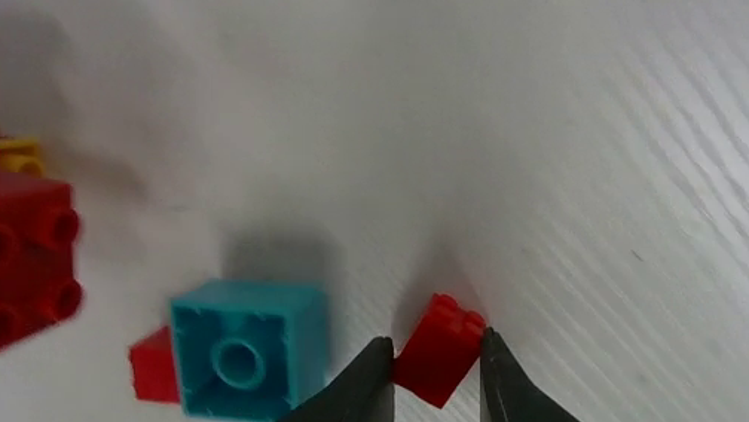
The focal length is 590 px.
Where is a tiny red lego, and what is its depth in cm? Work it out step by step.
Pixel: (439, 343)
Edges: (414, 393), (466, 310)
Span in the image = sqrt((466 - 414)^2 + (393 - 310)^2) = 98 px
Actual span ≈ 2.4 cm
Distance = focal length * actual span / span in the image = 590 * 2.4 / 98 = 14.4 cm
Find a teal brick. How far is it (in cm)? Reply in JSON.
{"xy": [248, 348], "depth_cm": 14.7}
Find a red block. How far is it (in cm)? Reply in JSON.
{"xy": [18, 268], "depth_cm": 11.2}
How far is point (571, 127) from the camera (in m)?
0.13
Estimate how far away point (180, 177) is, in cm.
15.1
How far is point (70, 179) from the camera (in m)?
0.16
